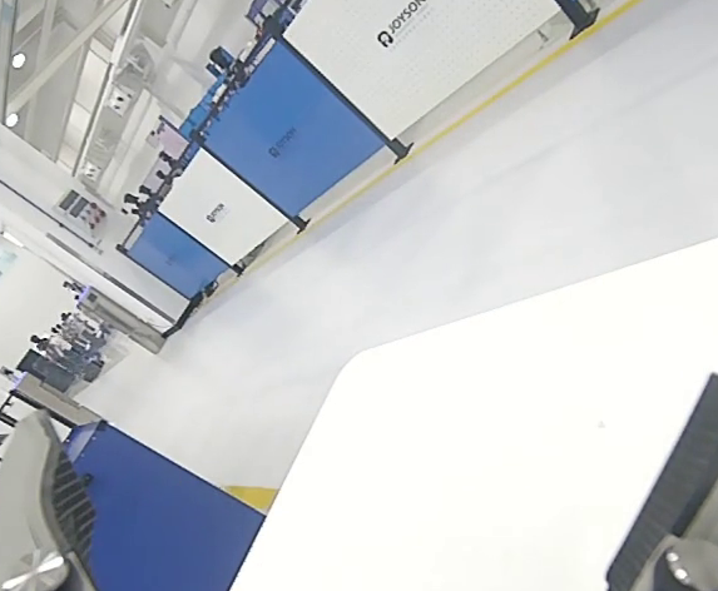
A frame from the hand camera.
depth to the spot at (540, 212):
227.1 centimetres
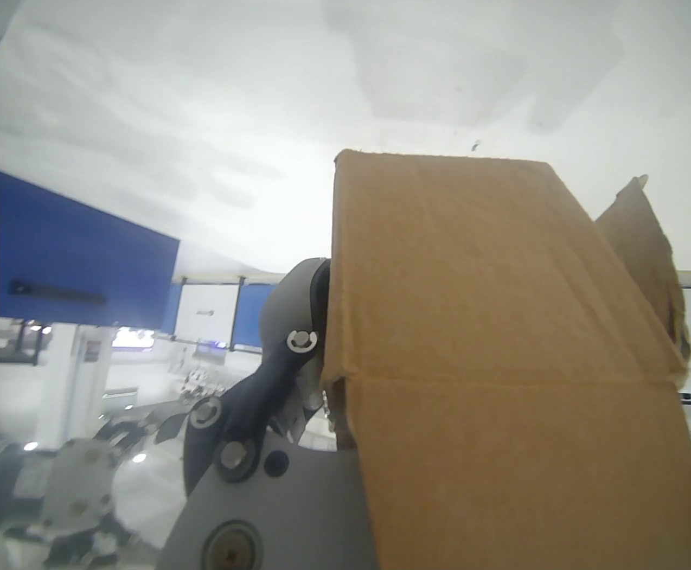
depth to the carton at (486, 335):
6.6 centimetres
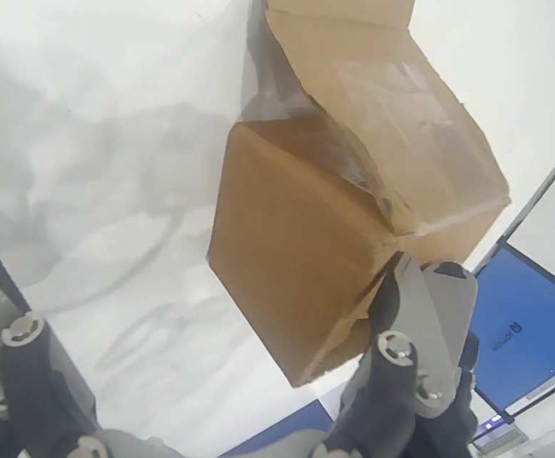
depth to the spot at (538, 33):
24.4 centimetres
